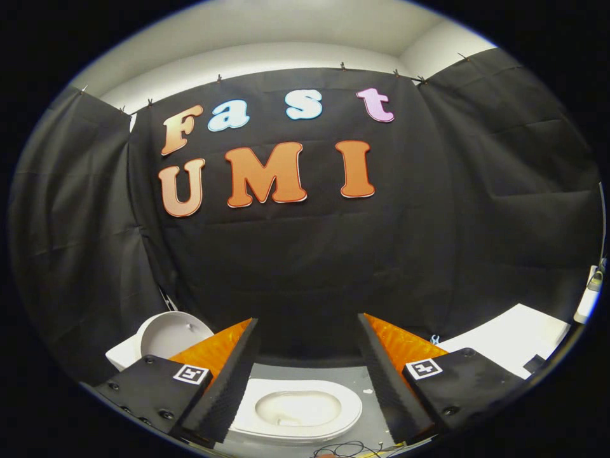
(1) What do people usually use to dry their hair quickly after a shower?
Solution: A hair dryer.
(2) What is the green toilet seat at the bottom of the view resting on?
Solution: The toilet seat is white, not green.
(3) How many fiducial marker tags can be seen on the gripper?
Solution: There are two marker tags, one on each side of the gripper.
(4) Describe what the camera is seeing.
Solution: A wide fisheye view shows a space enclosed by dark cloth with big colourful letters attached to it. A two-jawed gripper reaches in from the bottom, with white toilet-like fixtures below and to the left and a flat white surface on the right.
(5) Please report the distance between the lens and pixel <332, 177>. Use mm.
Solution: 973
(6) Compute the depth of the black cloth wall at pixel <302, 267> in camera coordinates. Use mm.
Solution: 1032
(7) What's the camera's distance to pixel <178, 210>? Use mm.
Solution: 1011
